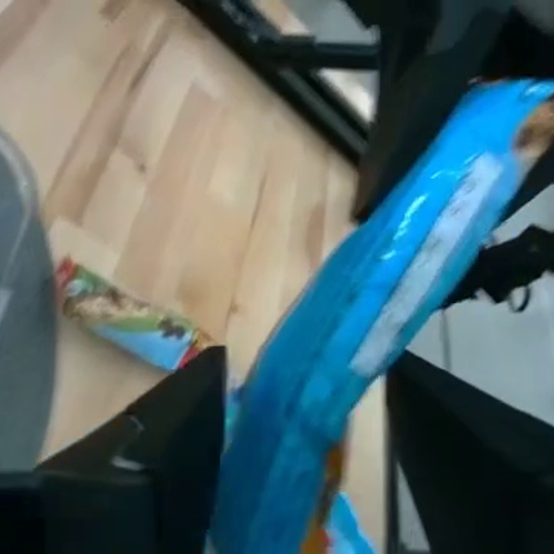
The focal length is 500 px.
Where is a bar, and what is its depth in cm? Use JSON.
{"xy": [411, 246], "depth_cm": 9.0}
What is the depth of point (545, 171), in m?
0.11
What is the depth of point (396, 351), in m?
0.09
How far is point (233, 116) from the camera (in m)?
0.45
